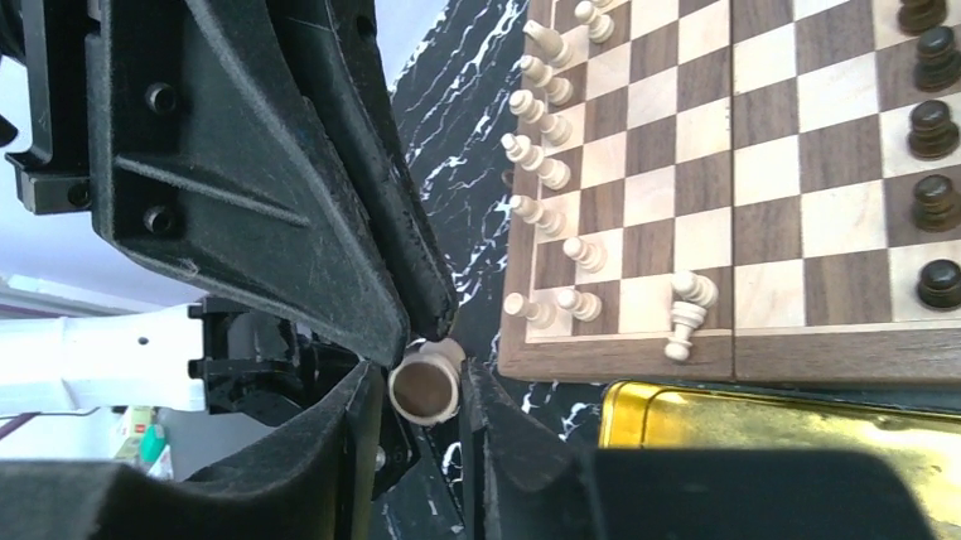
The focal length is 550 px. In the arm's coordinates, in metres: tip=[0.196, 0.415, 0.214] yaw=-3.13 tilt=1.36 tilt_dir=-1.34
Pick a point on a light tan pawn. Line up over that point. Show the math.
Light tan pawn: pixel (537, 312)
Going straight down, the gripper lands at: (418, 373)
Gap right in the image: about -0.066 m (as if seen from straight overhead; perspective puts the point's pixel right of the landing spot)
Gap up in the image: about 0.082 m
Image right, in the arm's axes = (cos(yaw), sin(yaw)) = (cos(-3.13), sin(-3.13)) = (-1.000, -0.012)
Image up, in the arm's axes = (-sin(yaw), cos(yaw)) = (0.012, -1.000)
Move = gap right * image right + gap up * image up = -0.066 * (-1.000, -0.012) + 0.082 * (0.012, -1.000) = (0.067, -0.081) m
Goal = tip + move = (0.196, 0.415) + (0.067, -0.081) = (0.263, 0.334) m
Length of the move = sqrt(0.067^2 + (-0.081)^2) = 0.105 m
Lined up before moving (within 0.02 m)? 0.105 >= 0.02, so no
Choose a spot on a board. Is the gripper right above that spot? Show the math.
Board: pixel (734, 154)
Going straight down, the gripper lands at: (418, 373)
Gap right in the image: about 0.055 m
Gap up in the image: about 0.134 m
Image right, in the arm's axes = (cos(yaw), sin(yaw)) = (cos(-3.13), sin(-3.13)) = (-1.000, -0.012)
Image up, in the arm's axes = (-sin(yaw), cos(yaw)) = (0.012, -1.000)
Move = gap right * image right + gap up * image up = 0.055 * (-1.000, -0.012) + 0.134 * (0.012, -1.000) = (-0.053, -0.135) m
Goal = tip + move = (0.196, 0.415) + (-0.053, -0.135) = (0.143, 0.280) m
Length of the move = sqrt((-0.053)^2 + (-0.135)^2) = 0.145 m
Lined up (within 0.02 m)? 0.145 >= 0.02, so no
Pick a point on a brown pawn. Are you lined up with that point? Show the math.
Brown pawn: pixel (935, 131)
Going straight down, the gripper lands at: (418, 373)
Gap right in the image: about 0.124 m
Gap up in the image: about 0.095 m
Image right, in the arm's axes = (cos(yaw), sin(yaw)) = (cos(-3.13), sin(-3.13)) = (-1.000, -0.012)
Image up, in the arm's axes = (-sin(yaw), cos(yaw)) = (0.012, -1.000)
Move = gap right * image right + gap up * image up = 0.124 * (-1.000, -0.012) + 0.095 * (0.012, -1.000) = (-0.123, -0.096) m
Goal = tip + move = (0.196, 0.415) + (-0.123, -0.096) = (0.073, 0.319) m
Length of the move = sqrt((-0.123)^2 + (-0.096)^2) = 0.156 m
Lined up (within 0.02 m)? 0.156 >= 0.02, so no
